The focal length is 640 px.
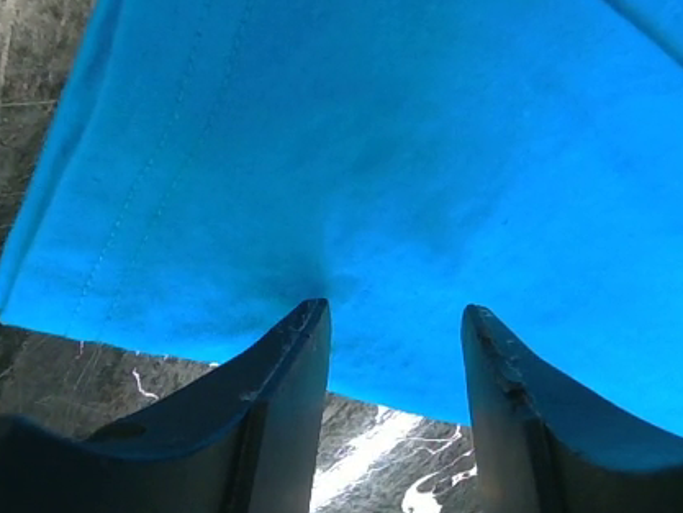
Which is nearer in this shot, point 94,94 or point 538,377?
point 538,377

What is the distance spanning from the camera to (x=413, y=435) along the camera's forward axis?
0.213m

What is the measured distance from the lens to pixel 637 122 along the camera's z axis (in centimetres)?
14.1

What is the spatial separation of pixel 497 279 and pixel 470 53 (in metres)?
0.064

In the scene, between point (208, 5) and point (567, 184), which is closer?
point (208, 5)

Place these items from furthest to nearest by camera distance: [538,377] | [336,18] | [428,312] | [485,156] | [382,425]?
1. [382,425]
2. [428,312]
3. [485,156]
4. [336,18]
5. [538,377]

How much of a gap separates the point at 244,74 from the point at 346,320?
0.069 metres

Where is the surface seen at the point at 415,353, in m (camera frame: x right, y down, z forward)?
(0.020, 0.026, 0.175)

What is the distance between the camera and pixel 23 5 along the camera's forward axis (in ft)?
0.367

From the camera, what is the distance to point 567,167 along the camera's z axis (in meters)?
0.146

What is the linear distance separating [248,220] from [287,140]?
2.1 centimetres

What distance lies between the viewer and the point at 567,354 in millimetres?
190

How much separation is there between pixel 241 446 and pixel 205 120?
7.2 cm

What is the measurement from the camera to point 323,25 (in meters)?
0.118

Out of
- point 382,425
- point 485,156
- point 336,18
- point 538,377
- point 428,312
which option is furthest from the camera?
point 382,425

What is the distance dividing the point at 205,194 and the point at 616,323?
126 mm

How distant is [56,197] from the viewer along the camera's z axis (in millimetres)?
131

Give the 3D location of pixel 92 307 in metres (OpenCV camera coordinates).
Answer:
(-0.055, 0.011, 0.147)

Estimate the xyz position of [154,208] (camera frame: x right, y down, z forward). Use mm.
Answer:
(-38, -10, 136)

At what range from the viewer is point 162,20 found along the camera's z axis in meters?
0.113

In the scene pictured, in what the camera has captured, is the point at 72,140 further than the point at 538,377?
Yes

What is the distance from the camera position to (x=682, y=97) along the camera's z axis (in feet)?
0.455

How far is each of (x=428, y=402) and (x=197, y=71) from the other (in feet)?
0.380
